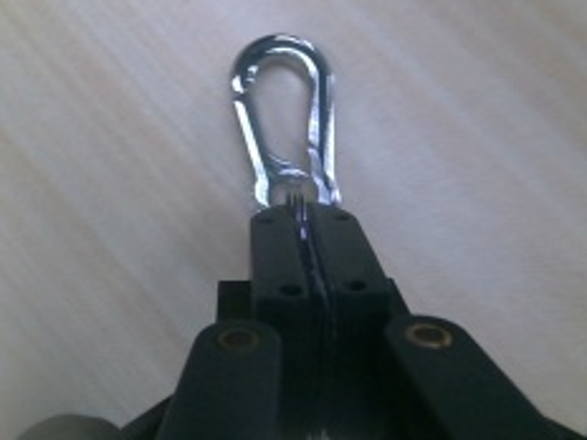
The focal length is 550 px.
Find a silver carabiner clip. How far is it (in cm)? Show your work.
Pixel: (282, 180)
Endpoints: (279, 35), (290, 194)
Size in the image = sqrt((290 - 279)^2 + (194 - 35)^2) = 159 px
True size ≈ 3.9 cm
Distance = focal length * true size / size in the image = 550 * 3.9 / 159 = 13.5 cm
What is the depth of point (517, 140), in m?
0.131
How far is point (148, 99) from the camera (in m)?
0.134
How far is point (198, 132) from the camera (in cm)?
13.4
